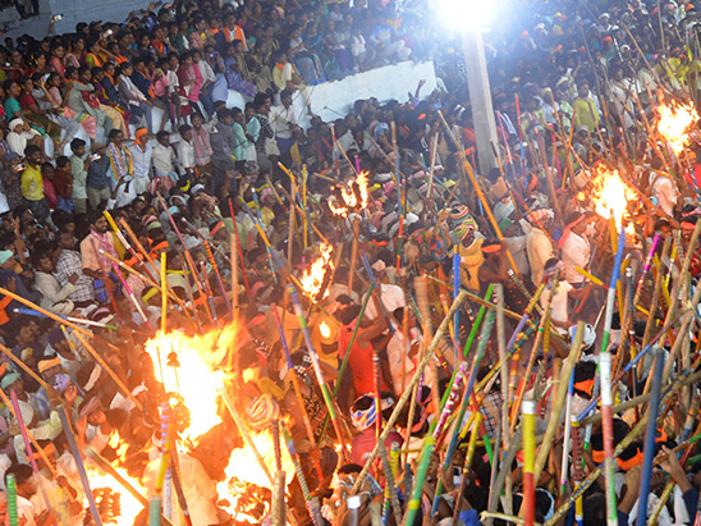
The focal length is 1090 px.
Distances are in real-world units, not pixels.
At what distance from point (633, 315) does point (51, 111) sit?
7823 millimetres

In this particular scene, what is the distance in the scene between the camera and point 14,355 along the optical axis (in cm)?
687

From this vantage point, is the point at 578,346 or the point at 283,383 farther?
the point at 283,383

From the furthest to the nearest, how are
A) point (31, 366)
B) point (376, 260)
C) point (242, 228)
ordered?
point (242, 228)
point (376, 260)
point (31, 366)

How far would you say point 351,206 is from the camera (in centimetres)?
1039

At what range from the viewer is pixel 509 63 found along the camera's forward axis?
60.6ft

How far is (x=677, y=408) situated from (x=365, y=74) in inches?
478

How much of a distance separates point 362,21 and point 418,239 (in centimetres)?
1020

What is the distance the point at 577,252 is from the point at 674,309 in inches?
120

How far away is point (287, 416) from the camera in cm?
615

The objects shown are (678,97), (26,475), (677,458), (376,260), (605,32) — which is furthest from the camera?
(605,32)

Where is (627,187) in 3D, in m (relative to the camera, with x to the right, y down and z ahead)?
(2.40, -0.65, 9.33)

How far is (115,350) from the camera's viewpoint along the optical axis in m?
7.26

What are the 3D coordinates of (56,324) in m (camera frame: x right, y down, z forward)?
(-2.08, 0.44, 7.95)

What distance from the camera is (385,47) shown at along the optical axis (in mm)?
17414

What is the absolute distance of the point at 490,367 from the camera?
5.78 meters

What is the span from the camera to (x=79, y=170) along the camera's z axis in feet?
38.2

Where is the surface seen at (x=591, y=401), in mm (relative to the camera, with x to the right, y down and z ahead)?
(1170, 670, 5232)

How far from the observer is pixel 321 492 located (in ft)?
19.1

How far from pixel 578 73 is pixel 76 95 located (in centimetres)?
711

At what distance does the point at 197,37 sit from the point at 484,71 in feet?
15.9

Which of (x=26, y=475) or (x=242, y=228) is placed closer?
(x=26, y=475)

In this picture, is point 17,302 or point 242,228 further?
point 242,228
